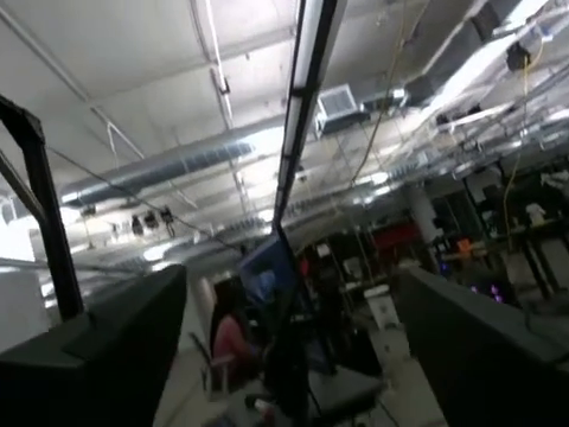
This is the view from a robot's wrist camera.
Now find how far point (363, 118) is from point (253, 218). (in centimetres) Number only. 226.2
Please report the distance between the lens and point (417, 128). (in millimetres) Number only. 4950
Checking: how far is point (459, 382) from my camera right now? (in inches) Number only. 3.2
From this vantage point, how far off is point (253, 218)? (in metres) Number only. 5.558
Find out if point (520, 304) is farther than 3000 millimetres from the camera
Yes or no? Yes
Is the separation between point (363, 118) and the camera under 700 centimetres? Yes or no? Yes
